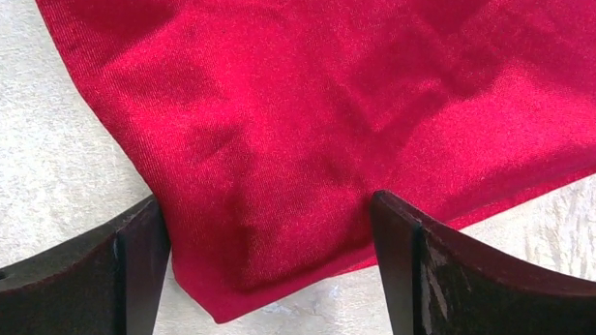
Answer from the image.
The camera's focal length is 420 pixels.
Operator: In the approach direction, what's the distance between the fingertips and the cloth at (x=317, y=60)?
A) 6.0 centimeters B) 3.9 centimeters
Robot: B
Operator: left or right of the gripper, the cloth at (x=317, y=60)?
A) right B) left
Robot: A
